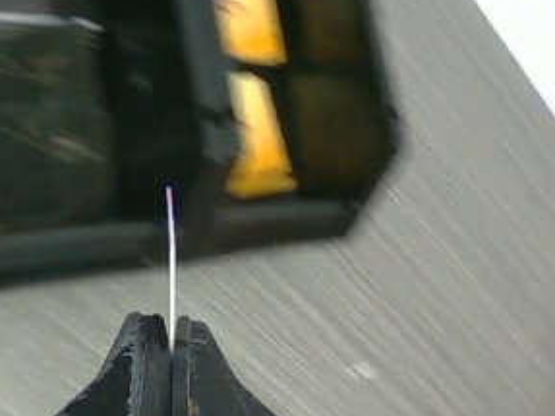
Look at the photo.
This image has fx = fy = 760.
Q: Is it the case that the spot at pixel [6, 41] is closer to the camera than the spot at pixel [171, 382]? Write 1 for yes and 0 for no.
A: 0
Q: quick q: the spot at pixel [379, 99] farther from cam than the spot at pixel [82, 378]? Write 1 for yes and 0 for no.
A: 1
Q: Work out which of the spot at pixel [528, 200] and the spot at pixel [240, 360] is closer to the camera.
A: The spot at pixel [240, 360] is closest.
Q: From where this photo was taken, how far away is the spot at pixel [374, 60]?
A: Estimated at 0.394 m.
